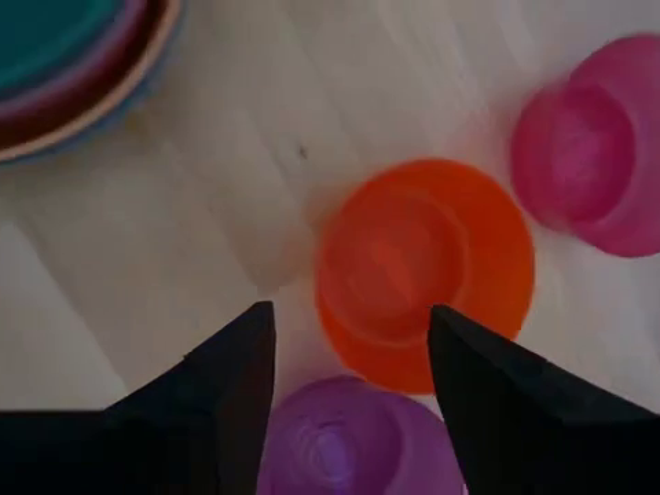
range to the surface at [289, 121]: 24.3 cm
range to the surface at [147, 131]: 22.4 cm
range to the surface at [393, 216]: 26.5 cm
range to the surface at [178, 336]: 24.0 cm
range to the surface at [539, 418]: 6.2 cm
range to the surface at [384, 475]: 28.2 cm
